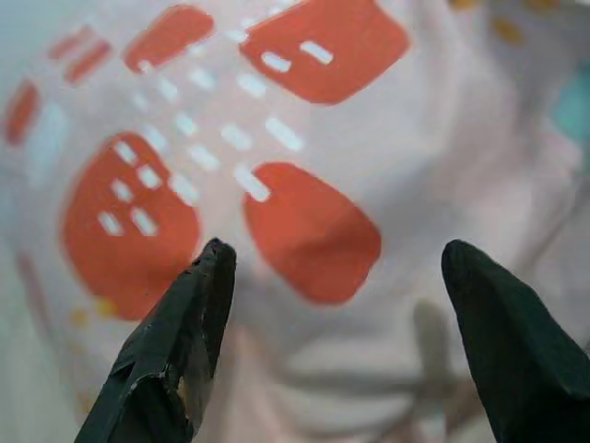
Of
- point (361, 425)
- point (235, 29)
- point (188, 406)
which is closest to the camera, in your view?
point (188, 406)

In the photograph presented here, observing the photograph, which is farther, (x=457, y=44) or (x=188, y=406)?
(x=457, y=44)

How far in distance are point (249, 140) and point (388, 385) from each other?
0.104 metres

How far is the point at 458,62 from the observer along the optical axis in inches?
5.83

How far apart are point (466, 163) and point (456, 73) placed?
3.8 centimetres

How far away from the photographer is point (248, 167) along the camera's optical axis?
14.7 cm

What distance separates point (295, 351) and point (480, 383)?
0.208 ft

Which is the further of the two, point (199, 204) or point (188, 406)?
point (199, 204)

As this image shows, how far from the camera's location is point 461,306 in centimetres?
9.6

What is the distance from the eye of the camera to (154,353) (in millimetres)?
66

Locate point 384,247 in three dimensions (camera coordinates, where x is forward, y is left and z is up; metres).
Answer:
(0.132, -0.031, -0.009)

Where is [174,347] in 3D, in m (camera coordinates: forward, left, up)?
(0.068, 0.022, -0.023)

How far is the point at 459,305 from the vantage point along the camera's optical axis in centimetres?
9.7

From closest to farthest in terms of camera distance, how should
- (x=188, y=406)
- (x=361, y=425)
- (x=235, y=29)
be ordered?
(x=188, y=406)
(x=361, y=425)
(x=235, y=29)

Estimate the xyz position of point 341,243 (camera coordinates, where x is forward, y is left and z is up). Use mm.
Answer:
(131, -15, -8)

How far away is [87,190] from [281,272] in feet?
0.319

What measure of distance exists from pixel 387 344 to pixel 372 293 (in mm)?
18

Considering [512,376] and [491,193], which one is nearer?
[512,376]

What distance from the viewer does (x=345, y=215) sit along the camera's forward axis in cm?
13.2

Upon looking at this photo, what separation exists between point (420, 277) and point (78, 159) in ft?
0.513

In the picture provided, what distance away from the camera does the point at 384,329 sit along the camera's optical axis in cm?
12.8

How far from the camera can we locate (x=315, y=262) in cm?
13.1

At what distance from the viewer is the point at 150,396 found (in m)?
0.062
